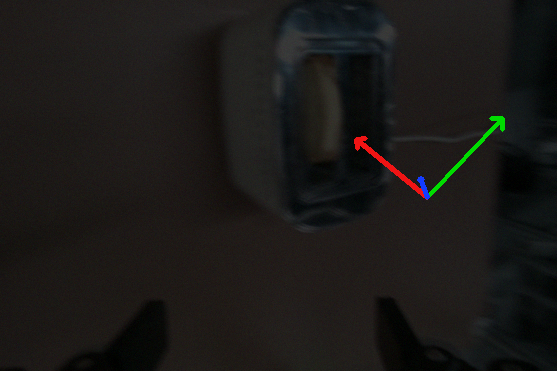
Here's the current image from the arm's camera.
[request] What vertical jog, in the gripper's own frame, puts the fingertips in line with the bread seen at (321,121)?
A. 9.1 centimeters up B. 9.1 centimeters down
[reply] A.
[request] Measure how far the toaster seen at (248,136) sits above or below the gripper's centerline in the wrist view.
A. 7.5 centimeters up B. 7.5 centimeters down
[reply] A.
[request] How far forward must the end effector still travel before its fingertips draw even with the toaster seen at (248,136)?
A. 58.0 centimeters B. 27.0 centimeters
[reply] B.
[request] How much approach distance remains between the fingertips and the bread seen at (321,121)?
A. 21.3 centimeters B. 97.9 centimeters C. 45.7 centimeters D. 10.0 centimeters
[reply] A.
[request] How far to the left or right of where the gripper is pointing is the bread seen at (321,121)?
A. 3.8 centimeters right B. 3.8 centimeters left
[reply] A.
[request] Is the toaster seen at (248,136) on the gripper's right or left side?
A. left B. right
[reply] A.
